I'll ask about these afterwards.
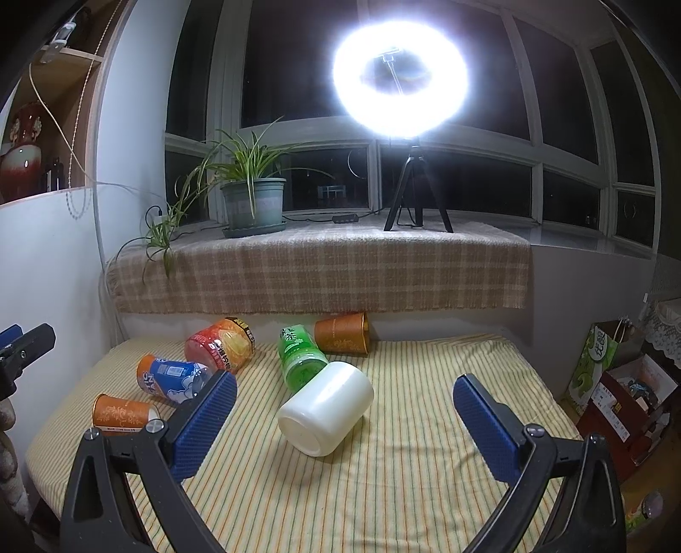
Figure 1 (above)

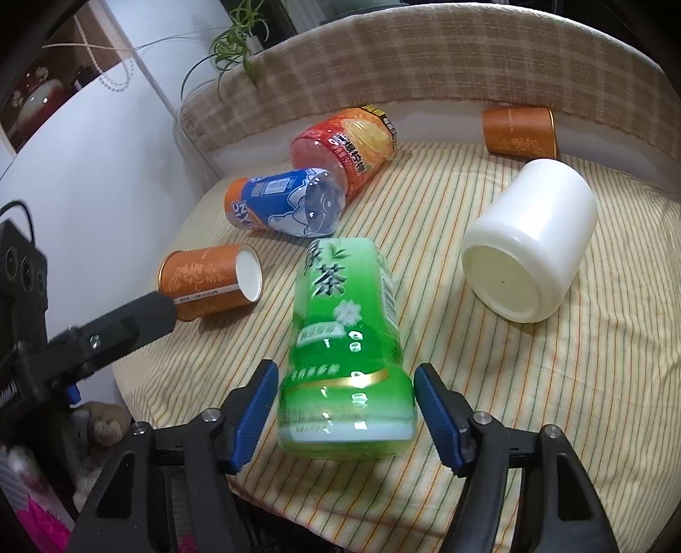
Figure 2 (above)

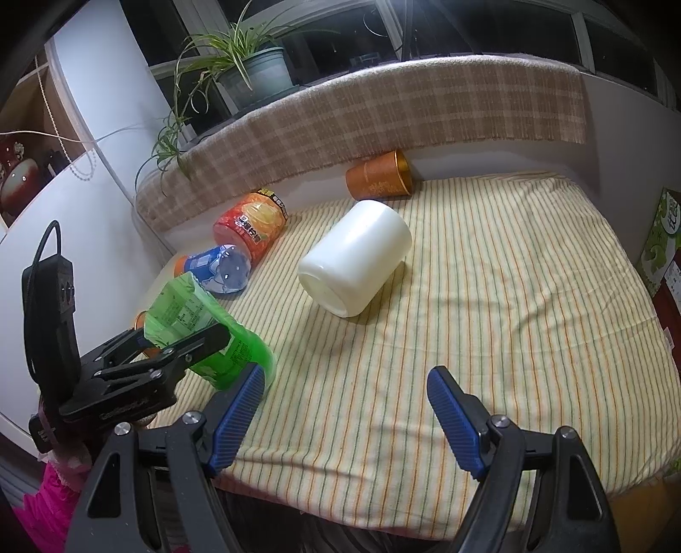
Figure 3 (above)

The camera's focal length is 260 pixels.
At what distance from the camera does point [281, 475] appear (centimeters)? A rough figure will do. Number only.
17
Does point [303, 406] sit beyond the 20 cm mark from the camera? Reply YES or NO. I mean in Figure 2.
NO.
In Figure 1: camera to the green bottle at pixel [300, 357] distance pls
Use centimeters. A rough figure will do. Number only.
33
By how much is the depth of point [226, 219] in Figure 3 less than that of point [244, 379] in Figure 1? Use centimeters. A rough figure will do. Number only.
5
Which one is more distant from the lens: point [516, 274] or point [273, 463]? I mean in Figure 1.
point [516, 274]
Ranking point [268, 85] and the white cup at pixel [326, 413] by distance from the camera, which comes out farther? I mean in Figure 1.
point [268, 85]
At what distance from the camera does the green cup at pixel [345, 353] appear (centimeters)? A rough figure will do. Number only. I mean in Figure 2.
10
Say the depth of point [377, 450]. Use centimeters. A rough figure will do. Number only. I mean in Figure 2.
9
